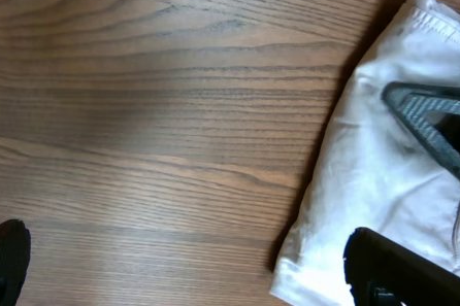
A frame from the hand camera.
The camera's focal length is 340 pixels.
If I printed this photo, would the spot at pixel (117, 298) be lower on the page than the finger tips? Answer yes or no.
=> yes
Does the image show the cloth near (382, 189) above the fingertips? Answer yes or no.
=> yes
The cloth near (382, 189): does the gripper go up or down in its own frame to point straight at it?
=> down
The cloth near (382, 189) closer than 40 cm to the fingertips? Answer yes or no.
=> yes
